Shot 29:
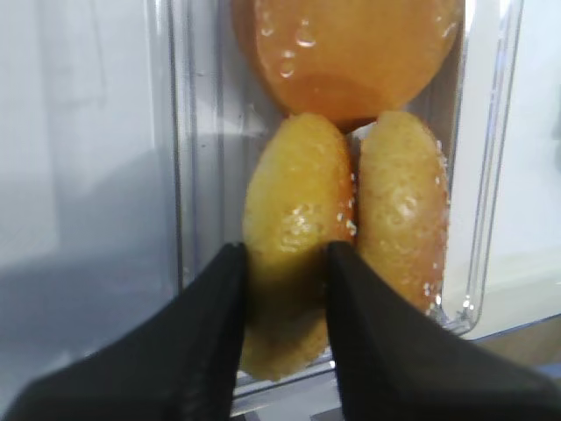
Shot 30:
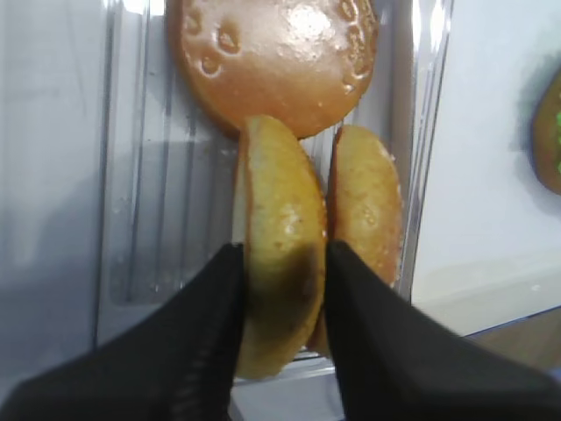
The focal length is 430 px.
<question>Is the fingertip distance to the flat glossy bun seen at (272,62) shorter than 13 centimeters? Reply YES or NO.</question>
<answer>YES</answer>
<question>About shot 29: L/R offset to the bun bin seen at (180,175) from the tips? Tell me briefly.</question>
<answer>It comes to 4.2 centimeters to the left.</answer>
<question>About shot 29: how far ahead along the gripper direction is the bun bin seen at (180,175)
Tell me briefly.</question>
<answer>Estimated 6.4 centimeters.</answer>
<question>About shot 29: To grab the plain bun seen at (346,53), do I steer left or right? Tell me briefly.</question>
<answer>Pretty sure it's right.</answer>
